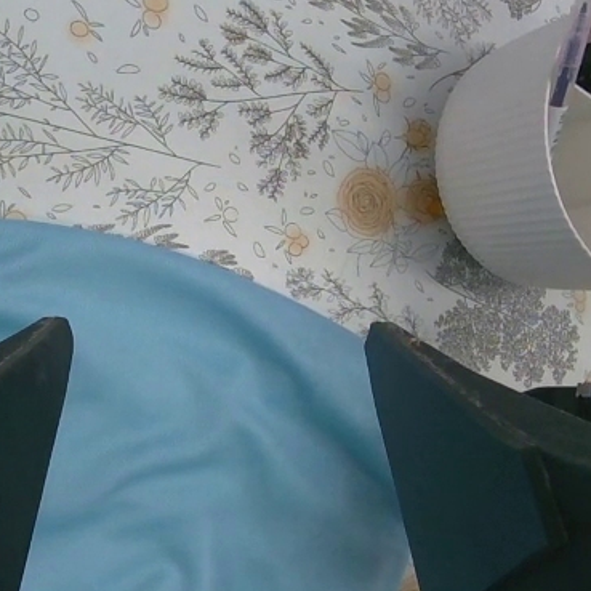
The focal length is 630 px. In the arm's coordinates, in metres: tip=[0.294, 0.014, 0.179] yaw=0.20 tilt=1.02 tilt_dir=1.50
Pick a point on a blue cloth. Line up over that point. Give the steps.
Blue cloth: at (220, 505)
Spot straight below the gripper: (90, 324)
Gap right in the image ≈ 0.064 m
Gap up in the image ≈ -0.086 m
Image right, in the arm's axes = (cos(yaw), sin(yaw)) = (cos(0.20), sin(0.20)) = (0.980, 0.199)
Image up, in the arm's axes = (-sin(yaw), cos(yaw)) = (-0.199, 0.980)
Move = gap right × image right + gap up × image up = 0.064 × (0.980, 0.199) + (-0.086) × (-0.199, 0.980) = (0.080, -0.072) m
Goal = tip + move = (0.294, 0.014) + (0.080, -0.072) = (0.374, -0.058) m
Length of the move = √(0.080² + (-0.072)²) = 0.108 m
Lined up before the move (within 0.02 m)? 0.108 ≥ 0.02, so no
